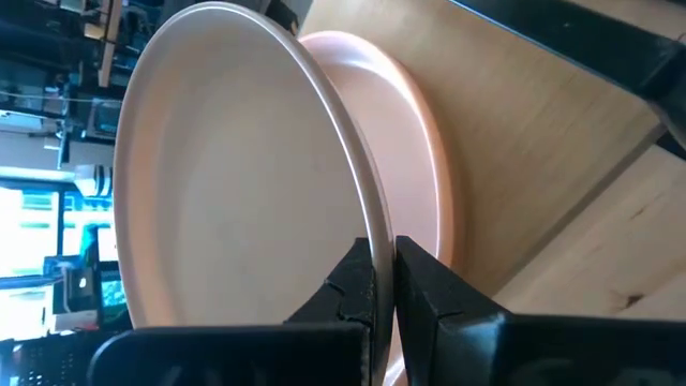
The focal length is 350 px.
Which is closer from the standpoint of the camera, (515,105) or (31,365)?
(515,105)

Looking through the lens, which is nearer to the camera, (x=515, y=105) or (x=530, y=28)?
(x=530, y=28)

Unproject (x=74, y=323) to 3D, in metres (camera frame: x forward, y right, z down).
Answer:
(2.093, -1.679, 0.795)

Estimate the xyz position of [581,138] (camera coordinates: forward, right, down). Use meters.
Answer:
(0.108, 0.073, -0.017)

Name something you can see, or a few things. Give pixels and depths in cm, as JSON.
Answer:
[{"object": "peach plate", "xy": [423, 161], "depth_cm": 15.4}]

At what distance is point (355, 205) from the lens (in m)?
0.122

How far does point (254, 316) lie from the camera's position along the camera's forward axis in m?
0.173

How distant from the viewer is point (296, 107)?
0.455ft

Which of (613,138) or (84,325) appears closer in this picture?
(613,138)

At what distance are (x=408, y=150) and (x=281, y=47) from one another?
0.231ft

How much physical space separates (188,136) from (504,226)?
0.540 feet

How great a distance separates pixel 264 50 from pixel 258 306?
117mm

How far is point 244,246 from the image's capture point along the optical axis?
0.176 metres

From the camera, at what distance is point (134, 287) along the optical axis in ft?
0.670

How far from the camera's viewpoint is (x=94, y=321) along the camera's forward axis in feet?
7.089

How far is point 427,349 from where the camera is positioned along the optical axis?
0.067 m

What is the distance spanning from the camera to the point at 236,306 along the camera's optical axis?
181mm
